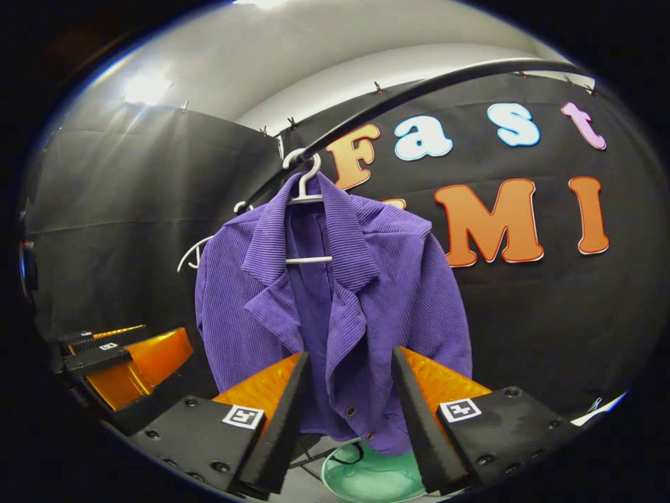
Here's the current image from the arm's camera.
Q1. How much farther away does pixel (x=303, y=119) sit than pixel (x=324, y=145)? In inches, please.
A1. Roughly 35.7 inches.

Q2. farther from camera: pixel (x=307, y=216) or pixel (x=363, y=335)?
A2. Pixel (x=307, y=216).

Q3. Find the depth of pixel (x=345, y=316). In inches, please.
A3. Roughly 11.3 inches.

